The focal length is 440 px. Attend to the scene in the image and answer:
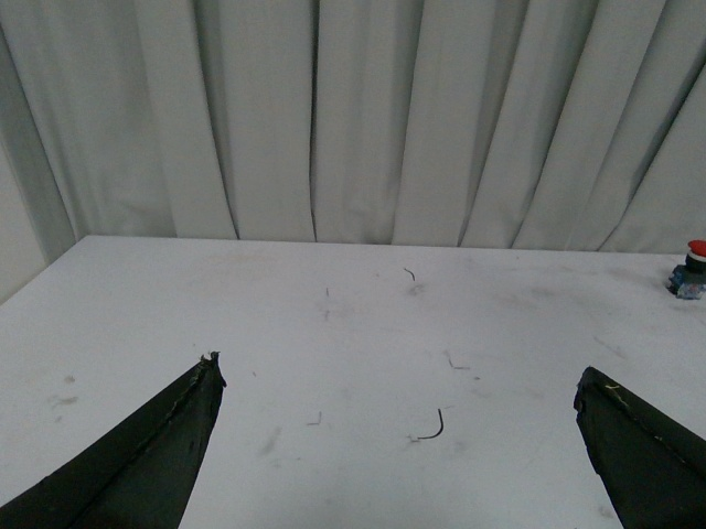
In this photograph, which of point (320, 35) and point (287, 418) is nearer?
point (287, 418)

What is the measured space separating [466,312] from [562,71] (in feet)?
1.061

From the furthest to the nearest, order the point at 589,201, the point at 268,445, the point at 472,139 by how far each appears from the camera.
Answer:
the point at 589,201 > the point at 472,139 > the point at 268,445

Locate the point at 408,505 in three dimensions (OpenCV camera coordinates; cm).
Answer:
(4.2, 18.0, 33.6)

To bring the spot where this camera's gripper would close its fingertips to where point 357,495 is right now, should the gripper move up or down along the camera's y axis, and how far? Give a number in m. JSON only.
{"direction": "down", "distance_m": 0.154}

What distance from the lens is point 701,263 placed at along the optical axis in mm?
576

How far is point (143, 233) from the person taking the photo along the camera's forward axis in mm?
698

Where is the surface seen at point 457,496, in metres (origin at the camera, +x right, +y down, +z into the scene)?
(0.082, 0.177, 0.343)

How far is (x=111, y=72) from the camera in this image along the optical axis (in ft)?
1.788

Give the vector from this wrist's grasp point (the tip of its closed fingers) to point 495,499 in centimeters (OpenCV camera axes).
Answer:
(10.3, 15.8, 24.0)

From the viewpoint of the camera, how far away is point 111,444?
70 millimetres

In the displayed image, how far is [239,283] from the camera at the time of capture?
595mm

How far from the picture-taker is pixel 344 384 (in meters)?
0.443

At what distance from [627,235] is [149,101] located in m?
0.724

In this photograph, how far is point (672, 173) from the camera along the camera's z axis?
0.612 meters

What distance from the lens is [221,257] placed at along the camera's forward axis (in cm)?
65.0

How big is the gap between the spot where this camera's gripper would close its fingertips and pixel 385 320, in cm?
43.8

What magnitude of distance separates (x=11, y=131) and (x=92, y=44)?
0.483ft

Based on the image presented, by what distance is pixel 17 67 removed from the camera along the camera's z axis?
20.84 inches

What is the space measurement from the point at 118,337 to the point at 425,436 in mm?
354

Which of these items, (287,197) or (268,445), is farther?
(287,197)

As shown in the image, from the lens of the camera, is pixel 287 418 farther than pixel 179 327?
No

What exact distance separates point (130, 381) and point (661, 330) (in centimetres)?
61.6

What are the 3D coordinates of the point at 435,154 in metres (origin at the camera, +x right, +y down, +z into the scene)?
(0.111, -0.158, 0.596)

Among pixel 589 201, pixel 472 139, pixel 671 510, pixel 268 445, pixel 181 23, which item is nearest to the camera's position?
pixel 671 510

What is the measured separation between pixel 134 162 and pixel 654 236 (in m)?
0.795

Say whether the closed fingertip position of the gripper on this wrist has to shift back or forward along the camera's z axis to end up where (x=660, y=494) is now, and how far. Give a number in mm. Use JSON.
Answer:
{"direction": "back", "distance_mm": 26}
